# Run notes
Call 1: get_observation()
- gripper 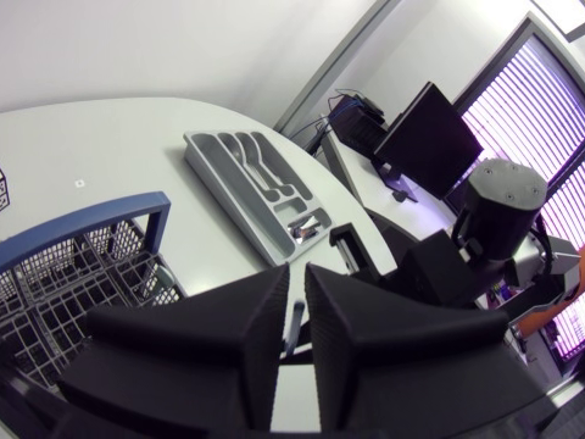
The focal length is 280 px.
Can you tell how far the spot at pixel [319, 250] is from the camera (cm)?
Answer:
I'd estimate 67.6 centimetres.
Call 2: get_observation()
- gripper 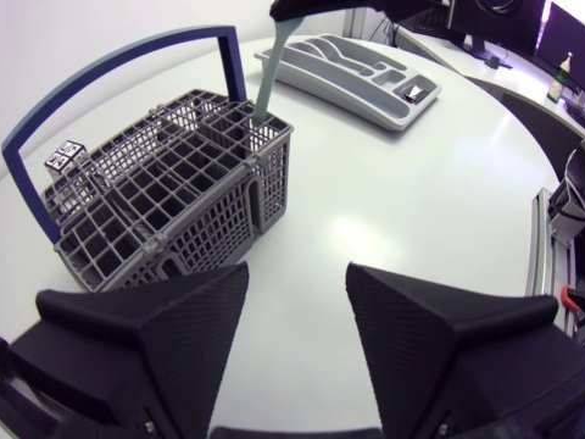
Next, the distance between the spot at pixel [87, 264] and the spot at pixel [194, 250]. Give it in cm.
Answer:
About 8.7 centimetres, straight-line.
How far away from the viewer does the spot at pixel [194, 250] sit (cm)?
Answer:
21.0 centimetres.
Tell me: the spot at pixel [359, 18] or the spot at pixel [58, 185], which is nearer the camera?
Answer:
The spot at pixel [58, 185], it seems.
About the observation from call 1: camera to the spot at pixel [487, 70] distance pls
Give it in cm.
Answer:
Close to 149.0 centimetres.
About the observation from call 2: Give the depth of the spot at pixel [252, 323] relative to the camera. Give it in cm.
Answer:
25.1 centimetres.
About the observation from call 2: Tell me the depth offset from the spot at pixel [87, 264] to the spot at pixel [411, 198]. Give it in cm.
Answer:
Roughly 20.6 centimetres farther from the camera.
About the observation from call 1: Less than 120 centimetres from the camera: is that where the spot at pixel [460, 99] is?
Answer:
nope
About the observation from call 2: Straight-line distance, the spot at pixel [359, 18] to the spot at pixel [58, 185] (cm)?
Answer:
Best guess: 100.4 centimetres.
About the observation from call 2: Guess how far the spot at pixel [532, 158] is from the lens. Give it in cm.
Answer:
Depth: 45.5 centimetres.
